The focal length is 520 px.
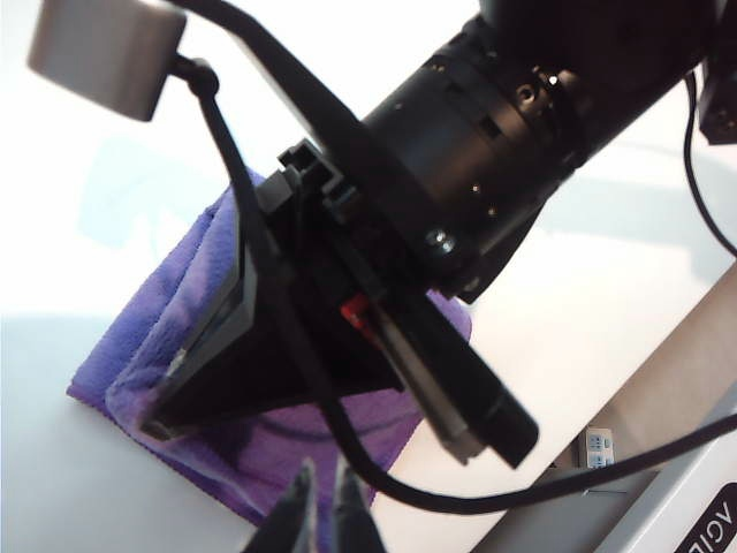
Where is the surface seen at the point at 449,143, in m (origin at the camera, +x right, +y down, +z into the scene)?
(0.019, -0.036, 0.140)

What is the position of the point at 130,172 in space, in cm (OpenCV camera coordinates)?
(-13.1, -5.6, 27.7)

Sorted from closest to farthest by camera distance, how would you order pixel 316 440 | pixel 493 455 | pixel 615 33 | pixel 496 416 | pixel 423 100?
pixel 496 416, pixel 615 33, pixel 423 100, pixel 316 440, pixel 493 455

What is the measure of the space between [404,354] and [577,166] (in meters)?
0.082

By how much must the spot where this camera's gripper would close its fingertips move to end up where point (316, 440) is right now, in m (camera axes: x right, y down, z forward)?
(-0.021, 0.041, 0.158)

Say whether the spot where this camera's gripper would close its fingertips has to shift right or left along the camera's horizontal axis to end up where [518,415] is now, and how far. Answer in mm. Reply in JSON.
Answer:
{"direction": "right", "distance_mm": 37}

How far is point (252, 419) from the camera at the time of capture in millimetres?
237

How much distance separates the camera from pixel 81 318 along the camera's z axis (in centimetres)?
25.5

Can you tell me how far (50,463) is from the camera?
238mm

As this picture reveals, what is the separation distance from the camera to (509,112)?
14.2 centimetres

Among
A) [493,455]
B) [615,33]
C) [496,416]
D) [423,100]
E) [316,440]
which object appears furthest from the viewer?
[493,455]

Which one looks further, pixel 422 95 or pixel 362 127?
pixel 422 95

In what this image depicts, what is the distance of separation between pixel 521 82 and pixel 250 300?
96 millimetres

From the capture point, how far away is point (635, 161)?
39.6 centimetres

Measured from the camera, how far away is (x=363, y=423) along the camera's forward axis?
263 millimetres

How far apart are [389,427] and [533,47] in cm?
19.4

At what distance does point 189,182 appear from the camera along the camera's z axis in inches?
11.25

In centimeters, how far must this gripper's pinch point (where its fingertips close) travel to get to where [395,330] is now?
4.1

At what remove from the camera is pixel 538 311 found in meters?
0.340

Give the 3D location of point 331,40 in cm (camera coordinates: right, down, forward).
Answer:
(-3.0, -15.1, 33.4)

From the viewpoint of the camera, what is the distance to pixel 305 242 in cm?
14.2

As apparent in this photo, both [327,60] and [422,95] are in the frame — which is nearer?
[422,95]

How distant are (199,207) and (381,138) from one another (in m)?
0.172

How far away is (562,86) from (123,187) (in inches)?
8.91

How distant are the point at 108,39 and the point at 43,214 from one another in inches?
7.38

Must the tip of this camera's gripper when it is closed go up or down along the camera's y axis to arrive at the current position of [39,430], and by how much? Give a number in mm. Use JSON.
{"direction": "down", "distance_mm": 32}

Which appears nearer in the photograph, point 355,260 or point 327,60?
point 355,260
